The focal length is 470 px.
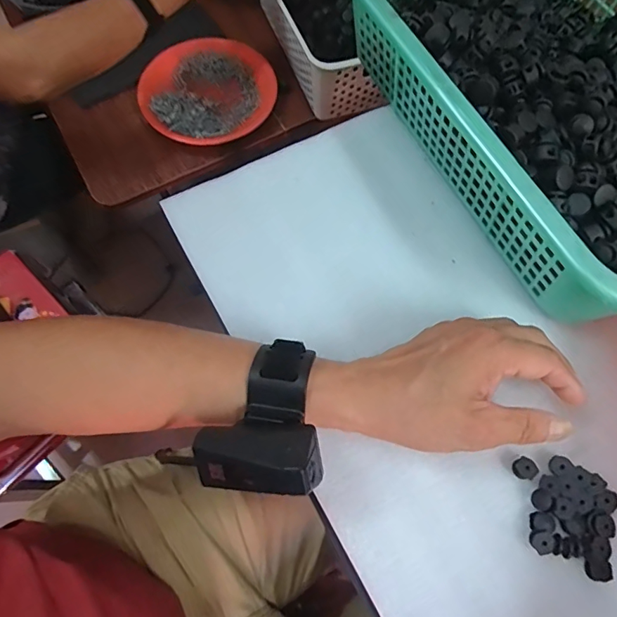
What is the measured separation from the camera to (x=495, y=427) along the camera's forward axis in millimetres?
270

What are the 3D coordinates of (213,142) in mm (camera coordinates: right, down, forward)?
(-132, -233, 656)

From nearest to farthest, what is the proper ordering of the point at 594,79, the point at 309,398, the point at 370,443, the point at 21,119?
1. the point at 309,398
2. the point at 370,443
3. the point at 594,79
4. the point at 21,119

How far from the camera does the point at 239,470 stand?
0.25 metres

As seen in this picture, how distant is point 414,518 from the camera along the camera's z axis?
0.30 metres

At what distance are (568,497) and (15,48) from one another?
0.62m

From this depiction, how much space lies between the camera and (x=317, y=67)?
1.955ft

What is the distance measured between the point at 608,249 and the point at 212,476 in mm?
289

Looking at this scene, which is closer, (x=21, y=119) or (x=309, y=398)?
(x=309, y=398)

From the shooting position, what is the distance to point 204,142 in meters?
0.65

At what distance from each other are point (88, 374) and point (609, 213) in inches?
13.86

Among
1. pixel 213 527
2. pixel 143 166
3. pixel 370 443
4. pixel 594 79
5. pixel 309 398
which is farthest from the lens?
pixel 143 166

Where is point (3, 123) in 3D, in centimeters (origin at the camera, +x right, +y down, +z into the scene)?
(-47.8, -29.0, 73.4)

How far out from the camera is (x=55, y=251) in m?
0.93

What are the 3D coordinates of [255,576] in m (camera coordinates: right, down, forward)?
(-0.050, 0.251, 0.438)

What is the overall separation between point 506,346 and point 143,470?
39.7 cm

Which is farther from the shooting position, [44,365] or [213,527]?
[213,527]

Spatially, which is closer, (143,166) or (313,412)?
(313,412)

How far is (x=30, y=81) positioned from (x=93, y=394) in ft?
1.25

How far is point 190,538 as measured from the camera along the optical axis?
432 mm

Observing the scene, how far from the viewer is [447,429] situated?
0.27 m

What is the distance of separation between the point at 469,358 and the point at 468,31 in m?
0.28

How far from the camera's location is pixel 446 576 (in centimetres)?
29.1
